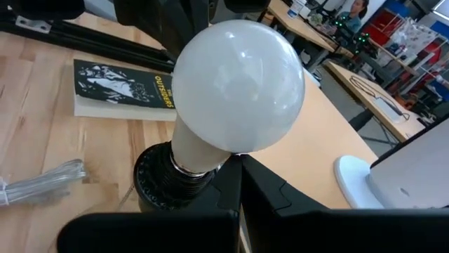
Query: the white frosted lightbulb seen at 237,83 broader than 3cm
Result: Yes
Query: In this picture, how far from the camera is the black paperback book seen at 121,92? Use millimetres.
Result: It's about 421mm away.
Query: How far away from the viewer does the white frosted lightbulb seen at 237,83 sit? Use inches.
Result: I'd say 3.7in.
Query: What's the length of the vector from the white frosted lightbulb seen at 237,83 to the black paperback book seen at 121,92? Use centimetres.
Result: roughly 38.3cm
